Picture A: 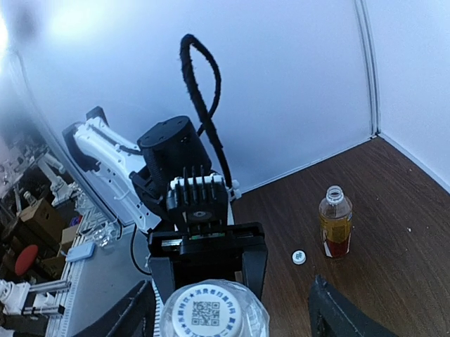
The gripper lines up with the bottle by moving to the right.
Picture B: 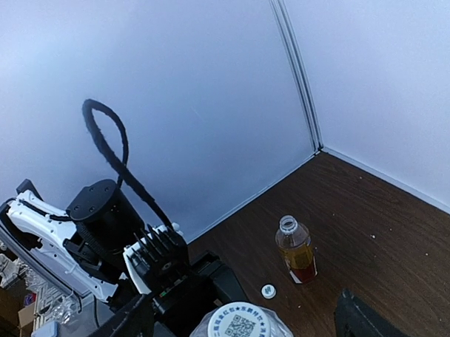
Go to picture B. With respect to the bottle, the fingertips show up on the left side of the frame.
